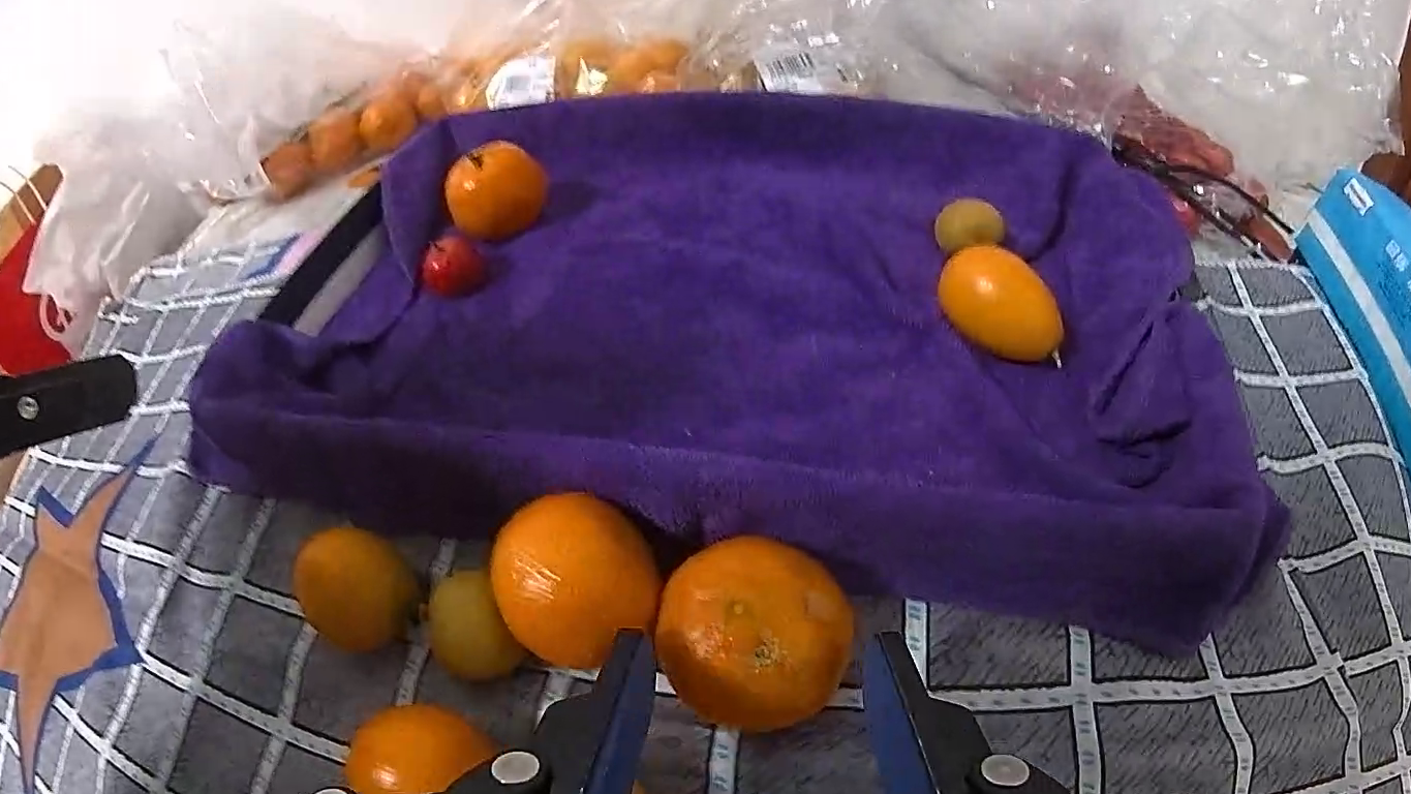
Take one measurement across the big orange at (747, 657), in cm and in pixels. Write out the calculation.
True size ≈ 4.0 cm
Endpoints: (728, 728), (780, 542)
Size in pixels = √((780 − 728)² + (728 − 542)²) = 193 px
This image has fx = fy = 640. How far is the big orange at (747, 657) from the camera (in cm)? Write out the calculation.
Depth = focal length × true size / size in pixels = 640 × 4.0 / 193 = 13.3 cm
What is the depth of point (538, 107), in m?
0.256
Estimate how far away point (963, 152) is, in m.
0.234
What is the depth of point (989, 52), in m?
0.231
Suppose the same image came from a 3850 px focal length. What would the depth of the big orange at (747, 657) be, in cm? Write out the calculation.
Depth = focal length × true size / size in pixels = 3850 × 4.0 / 193 = 79.8 cm
